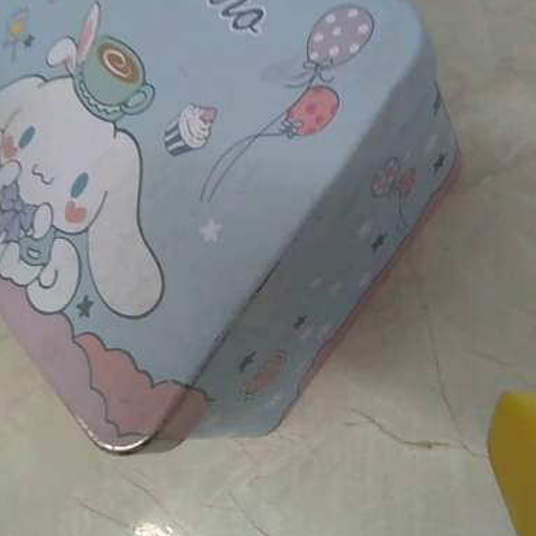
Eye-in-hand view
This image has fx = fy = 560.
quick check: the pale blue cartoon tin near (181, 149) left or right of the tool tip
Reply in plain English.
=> The pale blue cartoon tin lies to the gripper's left.
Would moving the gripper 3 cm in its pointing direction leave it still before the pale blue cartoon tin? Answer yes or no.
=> yes
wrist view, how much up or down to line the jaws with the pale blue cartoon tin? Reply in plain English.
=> In the eye-in-hand camera, the up/down gap between the gripper's aim and the pale blue cartoon tin is 2.3 cm up.
